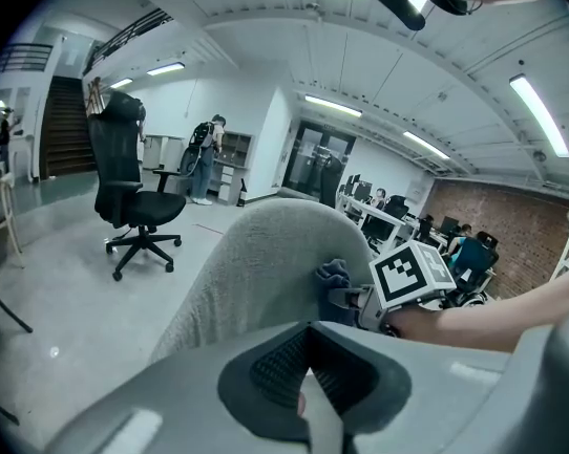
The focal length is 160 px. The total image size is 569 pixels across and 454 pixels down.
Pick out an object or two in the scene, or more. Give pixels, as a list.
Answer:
- office chair (138, 195)

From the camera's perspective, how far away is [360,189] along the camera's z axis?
244.7 cm

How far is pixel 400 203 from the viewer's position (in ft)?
7.349

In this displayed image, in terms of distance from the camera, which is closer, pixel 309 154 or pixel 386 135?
pixel 386 135

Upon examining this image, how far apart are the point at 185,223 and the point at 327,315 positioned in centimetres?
196.4

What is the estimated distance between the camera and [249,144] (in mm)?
2763

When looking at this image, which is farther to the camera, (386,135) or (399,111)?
(386,135)

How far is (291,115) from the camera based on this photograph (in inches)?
148.14

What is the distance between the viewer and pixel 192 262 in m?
1.201

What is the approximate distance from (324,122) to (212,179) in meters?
3.409

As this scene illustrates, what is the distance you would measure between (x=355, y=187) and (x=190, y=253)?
278.1 centimetres

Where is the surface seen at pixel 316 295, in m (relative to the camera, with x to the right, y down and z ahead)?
(0.064, 0.140, 0.300)

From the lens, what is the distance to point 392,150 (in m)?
3.859

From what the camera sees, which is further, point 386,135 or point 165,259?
point 386,135

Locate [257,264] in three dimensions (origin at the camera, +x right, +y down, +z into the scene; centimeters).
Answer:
(-4.2, 5.8, 23.9)

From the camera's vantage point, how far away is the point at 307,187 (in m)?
4.787

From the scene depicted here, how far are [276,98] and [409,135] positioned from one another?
278.5 centimetres

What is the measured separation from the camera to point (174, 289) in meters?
0.900
